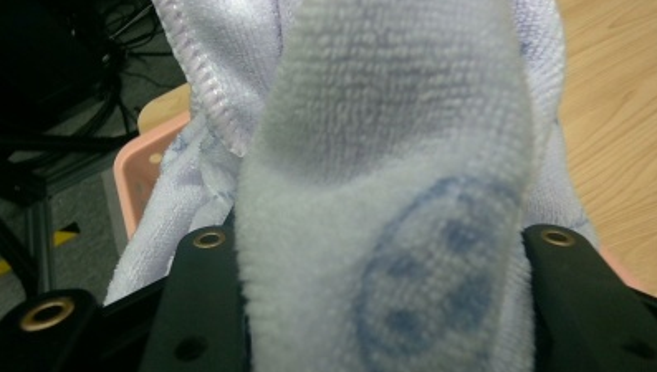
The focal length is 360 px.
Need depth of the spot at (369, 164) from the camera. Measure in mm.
69 mm.
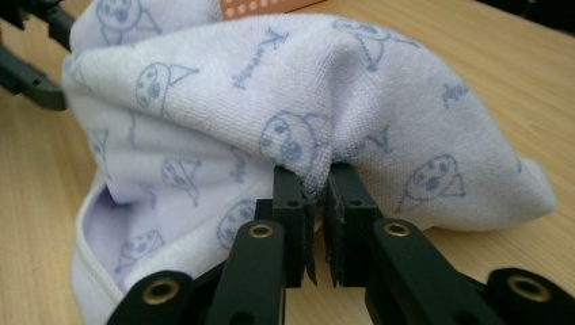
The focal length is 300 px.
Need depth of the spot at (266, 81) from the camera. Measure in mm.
99 mm.
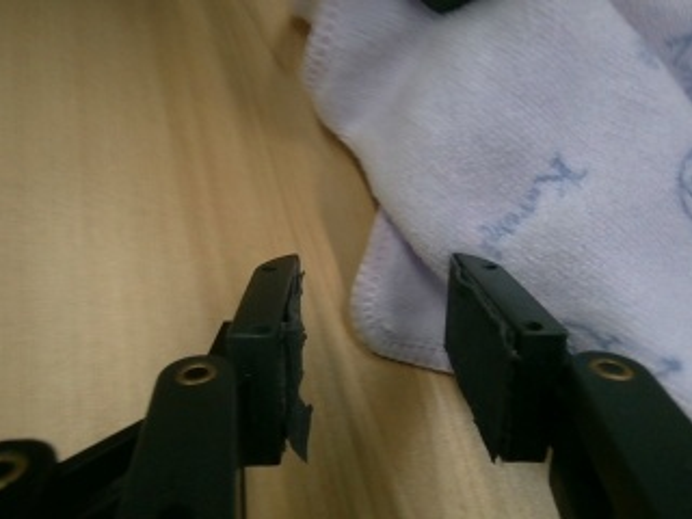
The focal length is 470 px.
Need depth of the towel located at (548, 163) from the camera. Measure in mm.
107 mm.
